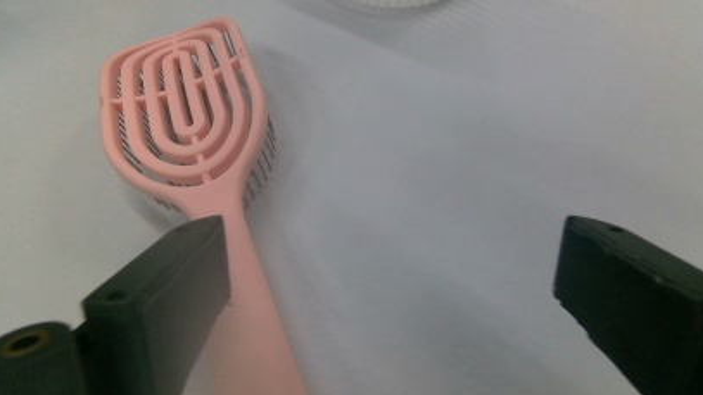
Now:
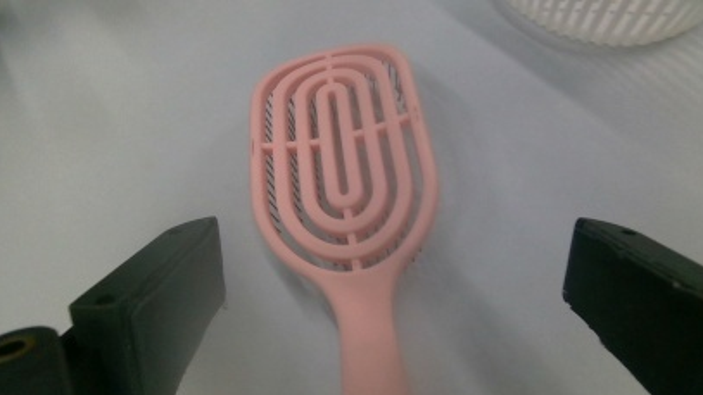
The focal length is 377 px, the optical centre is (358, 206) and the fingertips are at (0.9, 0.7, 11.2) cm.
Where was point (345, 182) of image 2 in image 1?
[190, 116]
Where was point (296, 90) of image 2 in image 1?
[146, 63]
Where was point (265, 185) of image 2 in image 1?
[117, 134]
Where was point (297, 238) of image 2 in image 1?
[154, 168]
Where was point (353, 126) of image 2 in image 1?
[194, 76]
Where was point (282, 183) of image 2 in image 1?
[133, 127]
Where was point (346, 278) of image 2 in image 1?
[198, 190]
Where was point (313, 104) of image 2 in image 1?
[160, 68]
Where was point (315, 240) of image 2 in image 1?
[169, 166]
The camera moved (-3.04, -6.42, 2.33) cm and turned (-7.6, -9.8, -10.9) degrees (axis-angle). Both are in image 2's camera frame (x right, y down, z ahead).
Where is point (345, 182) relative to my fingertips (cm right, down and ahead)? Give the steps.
Match in image 1: (190, 116)
Lens distortion: small
Without the rotation = (190, 116) rotated by (7.6, 9.8, 10.9) degrees = (281, 44)
Shift in y = 44 - 182 = -138 px
Pixels from centre = 44 - 206 = -162 px
Depth = (focal length · move down - pixels from centre · move ahead) / shift = (377 · (-6.42) - (-162) · 2.33) / (-138) = (-2420.34 - (-377.46)) / (-138) = -2042.88 / (-138) = 14.8 cm
Right of the camera = (x - centre x) · depth / focal length = (345 - 358) · 14.8 / 377 = -0.5 cm
Down from the camera = (y - centre y) · depth / focal length = (182 - 206) · 14.8 / 377 = -0.9 cm
Offset = (right, down, depth) - fingertips = (-0.5, -0.9, 14.8) - (0.9, 0.7, 11.2) = (-1.4, -1.6, 3.6) cm
Between the fingers? no
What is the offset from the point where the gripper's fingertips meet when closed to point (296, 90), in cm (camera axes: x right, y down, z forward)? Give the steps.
Match in image 1: (146, 63)
Lens distortion: small
Without the rotation = (146, 63) rotated by (7.6, 9.8, 10.9) degrees = (247, -17)
Shift in y = -17 - 90 = -107 px
Pixels from centre = -17 - 206 = -223 px
Depth = (focal length · move down - pixels from centre · move ahead) / shift = (377 · (-6.42) - (-223) · 2.33) / (-107) = (-2420.34 - (-519.59)) / (-107) = -1900.75 / (-107) = 17.8 cm
Right of the camera = (x - centre x) · depth / focal length = (296 - 358) · 17.8 / 377 = -2.9 cm
Down from the camera = (y - centre y) · depth / focal length = (90 - 206) · 17.8 / 377 = -5.5 cm
Offset = (right, down, depth) - fingertips = (-2.9, -5.5, 17.8) - (0.9, 0.7, 11.2) = (-3.8, -6.2, 6.6) cm
Between the fingers? no
